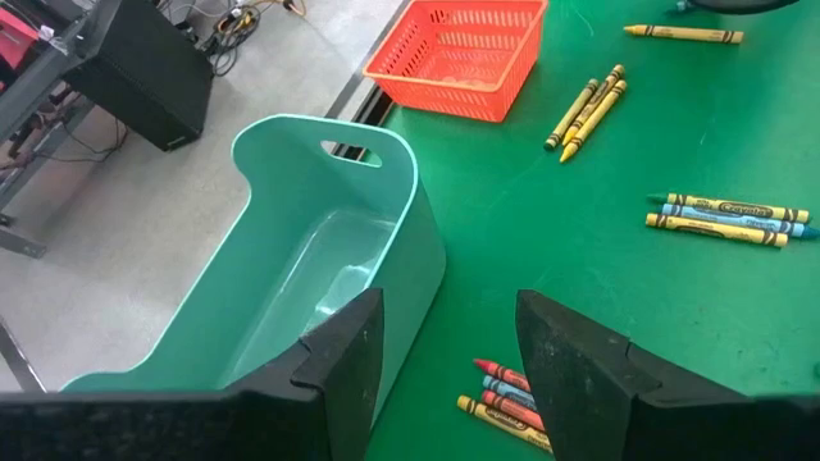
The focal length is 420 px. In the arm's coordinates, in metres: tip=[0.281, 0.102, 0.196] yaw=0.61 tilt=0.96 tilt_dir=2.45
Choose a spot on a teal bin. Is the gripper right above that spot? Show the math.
Teal bin: at (301, 270)
Spot straight below the gripper: (541, 418)
Error right in the picture ≈ -0.199 m
Error up in the picture ≈ 0.139 m
Picture right, in the arm's axes = (cos(yaw), sin(yaw)) = (cos(0.61), sin(0.61)) = (0.820, 0.573)
Picture up, in the arm's axes = (-sin(yaw), cos(yaw)) = (-0.573, 0.820)
Move = error right × picture right + error up × picture up = -0.199 × (0.820, 0.573) + 0.139 × (-0.573, 0.820) = (-0.243, 0.000) m
New position = tip + move = (0.281, 0.102) + (-0.243, 0.000) = (0.038, 0.102) m
Length of the move = √((-0.243)² + 0.000²) = 0.243 m
Lined up (within 0.02 m)? 0.243 ≥ 0.02, so no
